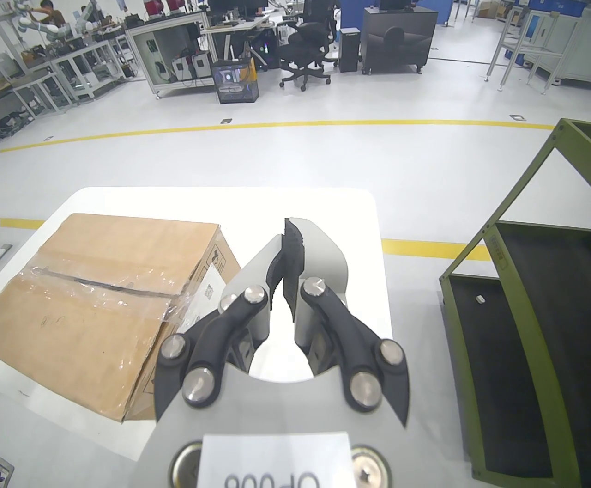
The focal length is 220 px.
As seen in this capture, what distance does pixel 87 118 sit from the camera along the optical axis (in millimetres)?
2592

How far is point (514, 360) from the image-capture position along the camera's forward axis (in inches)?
23.61

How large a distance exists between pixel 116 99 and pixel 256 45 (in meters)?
2.08

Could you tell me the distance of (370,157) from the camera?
1555 millimetres

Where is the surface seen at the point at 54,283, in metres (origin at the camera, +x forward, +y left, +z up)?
(0.260, 0.291, -0.061)

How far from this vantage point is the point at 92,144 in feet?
6.88

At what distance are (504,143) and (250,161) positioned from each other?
2001mm

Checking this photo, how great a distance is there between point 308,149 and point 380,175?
0.60 meters

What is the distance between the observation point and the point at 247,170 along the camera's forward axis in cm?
160.2

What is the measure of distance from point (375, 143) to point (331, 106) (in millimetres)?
796

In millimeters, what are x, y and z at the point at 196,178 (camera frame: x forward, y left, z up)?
(1587, 653, 408)

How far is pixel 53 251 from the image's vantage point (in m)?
0.29

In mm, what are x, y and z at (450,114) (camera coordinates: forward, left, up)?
(1882, -1499, 1096)

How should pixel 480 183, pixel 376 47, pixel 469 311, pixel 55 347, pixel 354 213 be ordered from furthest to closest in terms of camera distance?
pixel 376 47, pixel 480 183, pixel 469 311, pixel 354 213, pixel 55 347

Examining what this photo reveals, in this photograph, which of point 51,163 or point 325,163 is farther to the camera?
point 51,163

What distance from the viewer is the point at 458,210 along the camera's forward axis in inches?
45.99

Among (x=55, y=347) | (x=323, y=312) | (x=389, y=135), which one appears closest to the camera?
(x=323, y=312)

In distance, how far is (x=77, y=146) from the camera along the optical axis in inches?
83.47

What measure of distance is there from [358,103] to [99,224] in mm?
2491

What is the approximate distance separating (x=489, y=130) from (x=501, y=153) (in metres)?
0.37

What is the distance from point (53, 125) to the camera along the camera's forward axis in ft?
8.55

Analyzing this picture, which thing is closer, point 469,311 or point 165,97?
point 469,311

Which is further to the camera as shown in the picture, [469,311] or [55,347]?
[469,311]
